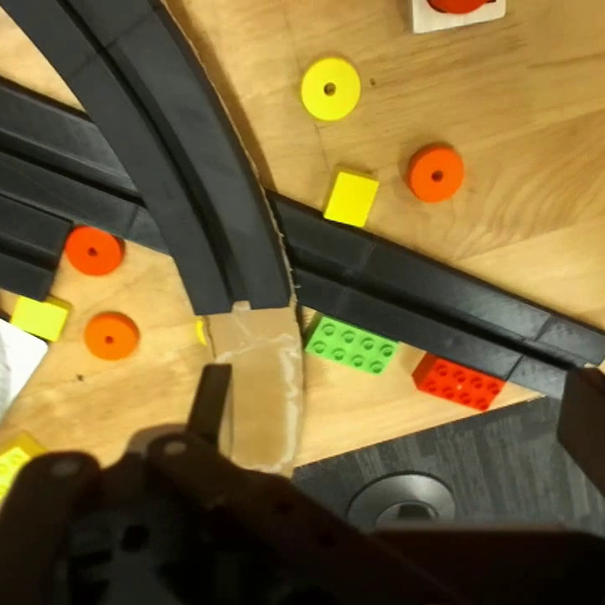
Sweeping your eyes across the image from right to left, which do you reach first, the orange disc at (436, 166) or the round orange block at (111, 334)?
The orange disc.
To keep the orange disc at (436, 166) from colliding with the yellow disc at (332, 78), which sideways direction in the image should it not be moved, right or left?
Left.
Suppose the image is mirrored top-to-bottom; is the yellow disc at (332, 78) then positioned lower in it than the round orange block at (111, 334)?
Yes.
If the robot turned its wrist camera as little as possible so that the round orange block at (111, 334) just slipped out of view, would it turn right or left?
Right.
